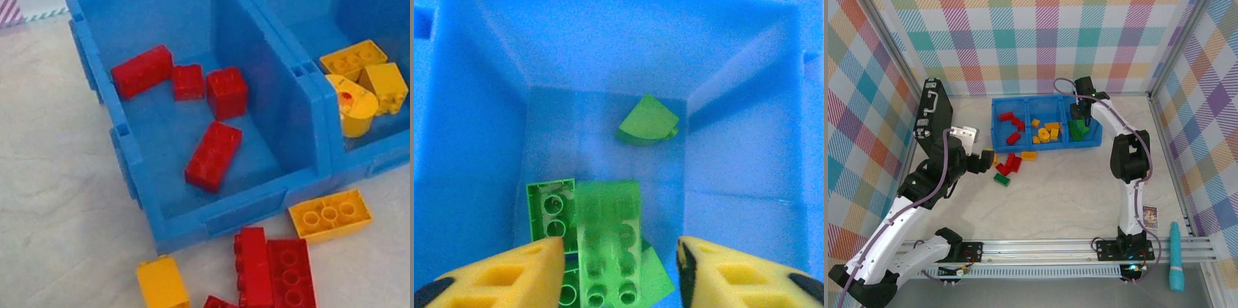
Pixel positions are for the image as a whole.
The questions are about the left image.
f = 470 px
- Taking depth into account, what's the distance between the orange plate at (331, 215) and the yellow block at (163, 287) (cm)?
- My estimate is 15.6cm.
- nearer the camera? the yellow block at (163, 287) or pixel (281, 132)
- That would be the yellow block at (163, 287).
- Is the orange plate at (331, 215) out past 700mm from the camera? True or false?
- False
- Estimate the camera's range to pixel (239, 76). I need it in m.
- Approximately 0.456m.
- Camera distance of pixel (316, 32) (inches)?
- 21.5in or so.
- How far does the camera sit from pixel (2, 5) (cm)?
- The depth is 57.4cm.
